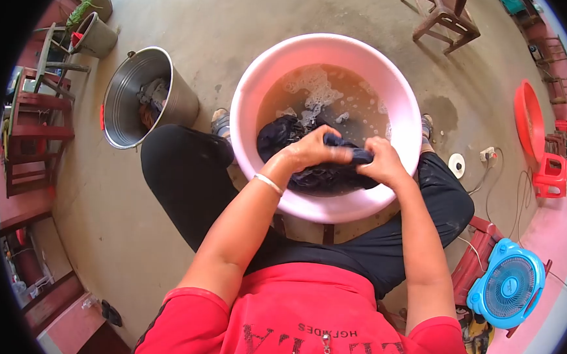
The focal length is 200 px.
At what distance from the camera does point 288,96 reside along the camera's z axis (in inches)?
25.28

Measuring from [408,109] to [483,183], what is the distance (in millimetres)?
822

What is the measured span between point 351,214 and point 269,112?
1.375 ft

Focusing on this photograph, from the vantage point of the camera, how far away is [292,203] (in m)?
0.57

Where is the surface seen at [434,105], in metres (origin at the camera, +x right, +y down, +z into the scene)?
(0.701, -0.348, 0.698)

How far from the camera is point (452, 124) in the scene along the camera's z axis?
70.3cm

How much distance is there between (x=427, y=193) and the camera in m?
0.41

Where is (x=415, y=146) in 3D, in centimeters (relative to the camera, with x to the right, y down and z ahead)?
(41.5, -9.9, 52.6)

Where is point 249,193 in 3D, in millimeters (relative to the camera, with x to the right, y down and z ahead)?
(-56, 27, 324)

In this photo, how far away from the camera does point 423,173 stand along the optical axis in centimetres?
51.2

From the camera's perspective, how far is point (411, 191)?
0.32 m

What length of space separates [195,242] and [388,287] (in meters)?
0.45

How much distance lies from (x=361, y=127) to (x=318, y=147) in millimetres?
371

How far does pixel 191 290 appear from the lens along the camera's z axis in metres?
0.19

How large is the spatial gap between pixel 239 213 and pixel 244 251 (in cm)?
6.2

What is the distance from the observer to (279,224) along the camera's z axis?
2.293ft

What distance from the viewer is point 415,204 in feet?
1.02

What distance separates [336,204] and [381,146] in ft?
0.88
